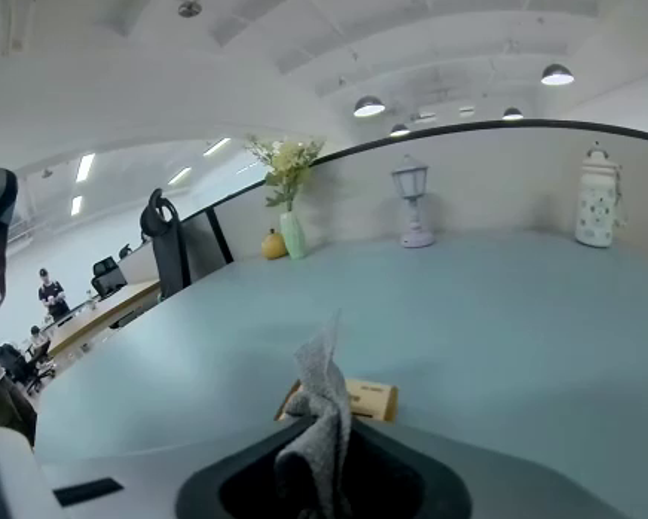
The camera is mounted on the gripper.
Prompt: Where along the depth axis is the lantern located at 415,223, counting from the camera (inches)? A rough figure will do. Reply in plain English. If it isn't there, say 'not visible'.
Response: Relative to the camera, the lantern located at 415,223 sits at a depth of 18 in.

